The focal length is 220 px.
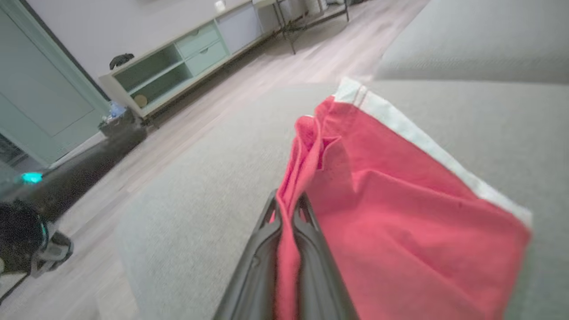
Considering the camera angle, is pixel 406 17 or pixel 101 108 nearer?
pixel 406 17

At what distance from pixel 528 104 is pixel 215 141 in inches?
17.38

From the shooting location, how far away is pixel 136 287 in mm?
267

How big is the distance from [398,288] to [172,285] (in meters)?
0.230

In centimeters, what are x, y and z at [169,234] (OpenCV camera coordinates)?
(-15.6, 7.6, 29.5)

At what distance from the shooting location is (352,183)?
0.484ft

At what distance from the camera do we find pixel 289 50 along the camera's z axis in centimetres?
213.0

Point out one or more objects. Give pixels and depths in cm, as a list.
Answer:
- shorts [399, 213]: 14.7 cm
- low cabinet [186, 66]: 190.7 cm

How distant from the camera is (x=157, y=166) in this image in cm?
138.3

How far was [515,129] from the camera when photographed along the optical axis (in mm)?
196

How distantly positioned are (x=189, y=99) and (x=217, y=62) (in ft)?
1.484

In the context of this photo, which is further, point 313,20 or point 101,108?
point 313,20

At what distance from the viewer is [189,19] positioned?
80.83 inches

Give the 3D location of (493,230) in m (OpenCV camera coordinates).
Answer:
(0.131, 0.033, 0.132)

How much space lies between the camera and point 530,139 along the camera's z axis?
0.182 m

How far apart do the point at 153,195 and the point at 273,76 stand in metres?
1.592

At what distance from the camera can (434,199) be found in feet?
0.474

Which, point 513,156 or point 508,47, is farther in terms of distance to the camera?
point 508,47
